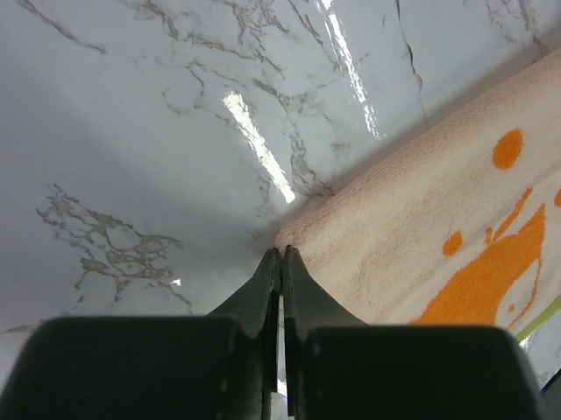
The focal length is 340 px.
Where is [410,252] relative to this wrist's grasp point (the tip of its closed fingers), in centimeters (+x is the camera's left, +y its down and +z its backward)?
(-7.1, 0.4, -4.2)

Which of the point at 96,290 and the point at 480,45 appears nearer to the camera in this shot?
the point at 96,290

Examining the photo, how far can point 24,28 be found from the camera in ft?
0.31

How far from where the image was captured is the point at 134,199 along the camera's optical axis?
122 millimetres

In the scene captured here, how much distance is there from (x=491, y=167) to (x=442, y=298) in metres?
0.09

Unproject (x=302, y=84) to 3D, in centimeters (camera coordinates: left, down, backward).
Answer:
(-0.7, -5.1, -13.7)

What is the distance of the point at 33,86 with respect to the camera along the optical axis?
0.10 metres

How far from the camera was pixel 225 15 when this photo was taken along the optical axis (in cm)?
11.6

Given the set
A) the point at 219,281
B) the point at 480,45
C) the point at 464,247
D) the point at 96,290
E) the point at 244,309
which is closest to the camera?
the point at 244,309

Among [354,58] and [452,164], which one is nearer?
[354,58]

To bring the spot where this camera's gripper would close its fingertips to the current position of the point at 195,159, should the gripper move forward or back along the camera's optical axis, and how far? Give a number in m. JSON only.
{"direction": "back", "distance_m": 0.022}

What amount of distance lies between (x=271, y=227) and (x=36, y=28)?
0.341ft

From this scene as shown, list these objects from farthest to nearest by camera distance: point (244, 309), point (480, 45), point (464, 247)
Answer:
point (464, 247), point (480, 45), point (244, 309)

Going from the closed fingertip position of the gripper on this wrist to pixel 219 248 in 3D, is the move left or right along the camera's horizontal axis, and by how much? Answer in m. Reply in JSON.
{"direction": "left", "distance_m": 0.026}

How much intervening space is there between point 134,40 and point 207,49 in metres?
0.02

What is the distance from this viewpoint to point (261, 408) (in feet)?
0.23

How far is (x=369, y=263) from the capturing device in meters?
0.18

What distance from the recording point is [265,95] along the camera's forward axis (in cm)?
13.1

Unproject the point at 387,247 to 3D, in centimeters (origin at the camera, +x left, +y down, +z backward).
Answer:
(-5.4, 1.9, -18.1)

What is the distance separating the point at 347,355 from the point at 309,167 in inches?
4.87

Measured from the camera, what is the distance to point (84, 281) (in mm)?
124

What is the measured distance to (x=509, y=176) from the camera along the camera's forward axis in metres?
0.21

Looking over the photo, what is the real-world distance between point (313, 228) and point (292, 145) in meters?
0.04

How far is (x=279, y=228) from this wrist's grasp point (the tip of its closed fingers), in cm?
1.2

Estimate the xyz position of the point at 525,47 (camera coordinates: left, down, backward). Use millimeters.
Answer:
(-133, -91, -189)

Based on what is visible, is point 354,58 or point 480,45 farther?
point 480,45
